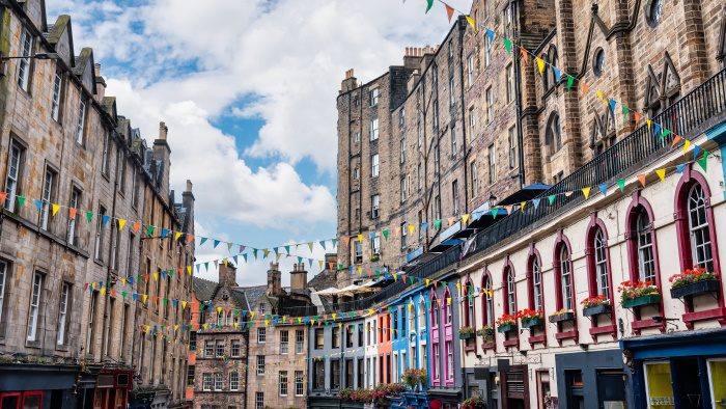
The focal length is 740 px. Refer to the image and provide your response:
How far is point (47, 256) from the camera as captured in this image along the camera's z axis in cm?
1991

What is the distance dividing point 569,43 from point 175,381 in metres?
28.3

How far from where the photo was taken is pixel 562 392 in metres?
19.2

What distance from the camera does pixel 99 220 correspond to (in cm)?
2494

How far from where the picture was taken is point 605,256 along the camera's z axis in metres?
17.3

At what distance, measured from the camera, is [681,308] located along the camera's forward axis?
14188 millimetres

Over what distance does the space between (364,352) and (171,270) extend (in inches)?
620

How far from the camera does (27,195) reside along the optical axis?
60.2 feet

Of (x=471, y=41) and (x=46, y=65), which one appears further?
(x=471, y=41)

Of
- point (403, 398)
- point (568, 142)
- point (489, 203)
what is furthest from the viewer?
point (403, 398)

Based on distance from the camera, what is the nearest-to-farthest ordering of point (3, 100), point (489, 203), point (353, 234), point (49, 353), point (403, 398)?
point (3, 100)
point (49, 353)
point (489, 203)
point (403, 398)
point (353, 234)

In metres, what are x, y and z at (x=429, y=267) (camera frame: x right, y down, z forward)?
(3.03, 2.84, 33.31)

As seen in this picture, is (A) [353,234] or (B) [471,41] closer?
(B) [471,41]

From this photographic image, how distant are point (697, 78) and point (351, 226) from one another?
4058 cm

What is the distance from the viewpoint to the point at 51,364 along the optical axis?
1978cm

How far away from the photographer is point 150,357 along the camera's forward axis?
34031 millimetres

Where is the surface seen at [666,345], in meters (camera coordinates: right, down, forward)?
(5.97, 2.77, 14.51)

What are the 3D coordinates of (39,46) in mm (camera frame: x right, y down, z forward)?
(-8601, -4211, 19609)

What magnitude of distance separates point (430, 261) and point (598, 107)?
39.3 ft

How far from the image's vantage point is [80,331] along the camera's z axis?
22.8 metres

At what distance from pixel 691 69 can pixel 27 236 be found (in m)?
17.1

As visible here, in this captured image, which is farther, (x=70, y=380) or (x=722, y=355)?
(x=70, y=380)

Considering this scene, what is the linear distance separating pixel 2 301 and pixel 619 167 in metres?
14.8
